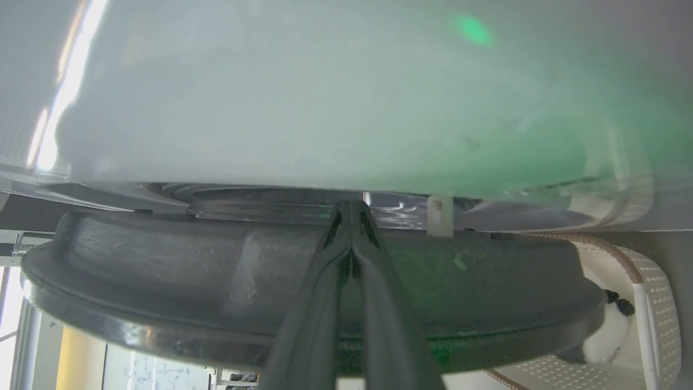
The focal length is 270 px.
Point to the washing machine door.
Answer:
(216,270)

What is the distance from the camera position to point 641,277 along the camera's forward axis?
280mm

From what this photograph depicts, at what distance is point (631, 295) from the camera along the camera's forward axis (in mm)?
349

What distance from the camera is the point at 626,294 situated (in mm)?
352

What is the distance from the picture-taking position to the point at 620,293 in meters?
0.356

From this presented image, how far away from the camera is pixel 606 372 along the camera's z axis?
35.5 centimetres

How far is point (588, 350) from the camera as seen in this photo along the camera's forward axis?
35.0cm

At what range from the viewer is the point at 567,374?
1.269ft
